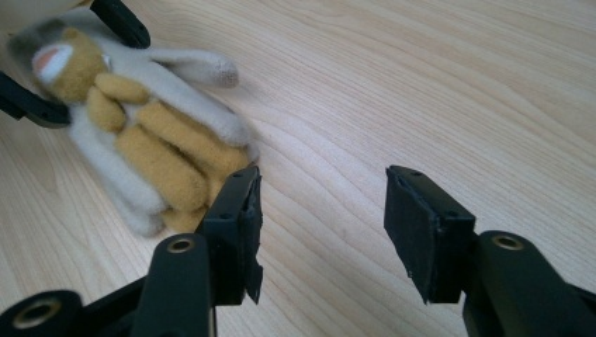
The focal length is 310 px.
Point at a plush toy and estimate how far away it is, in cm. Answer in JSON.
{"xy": [162, 139], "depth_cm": 16.7}
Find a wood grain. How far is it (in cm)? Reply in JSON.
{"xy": [437, 87], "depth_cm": 19.1}
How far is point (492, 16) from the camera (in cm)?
21.5
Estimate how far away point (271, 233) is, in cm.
16.0
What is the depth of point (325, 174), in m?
0.172
